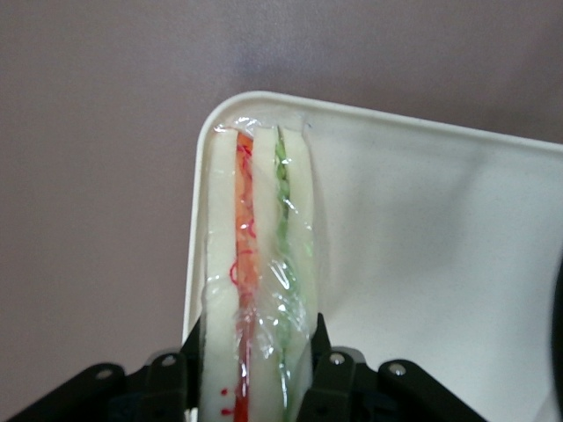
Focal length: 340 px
Query: From this vantage point, how far off is the wrapped wedge in metres? If something is missing from the image, reply "null".
Result: 0.128 m
Query: quick check: point <111, 30> or point <268, 336> closer to cam?
Result: point <268, 336>
